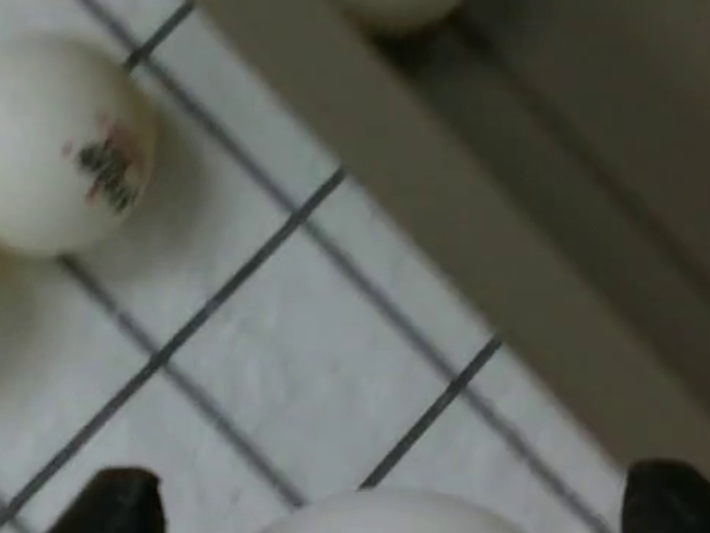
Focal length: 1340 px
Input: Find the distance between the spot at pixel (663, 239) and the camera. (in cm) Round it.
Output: Approximately 28 cm.
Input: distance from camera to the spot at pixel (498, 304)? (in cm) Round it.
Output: Approximately 19 cm.
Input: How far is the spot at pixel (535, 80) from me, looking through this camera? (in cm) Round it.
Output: Approximately 29 cm.
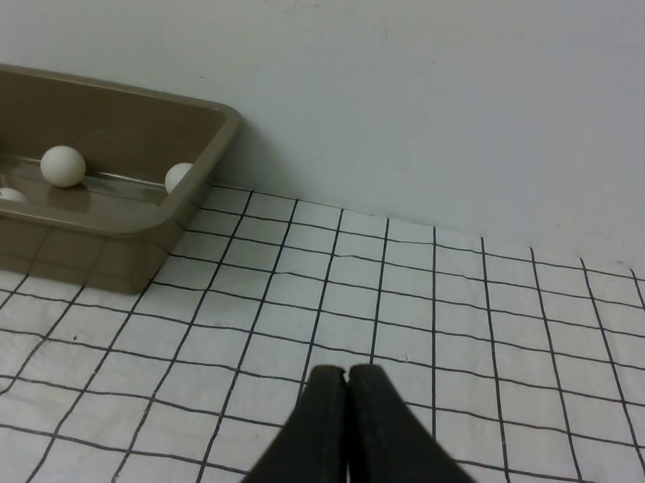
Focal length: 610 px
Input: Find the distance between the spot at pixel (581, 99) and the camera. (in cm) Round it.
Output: Approximately 52 cm.
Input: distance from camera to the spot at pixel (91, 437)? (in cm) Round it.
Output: Approximately 39 cm.
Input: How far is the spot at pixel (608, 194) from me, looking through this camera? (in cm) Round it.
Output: Approximately 57 cm.
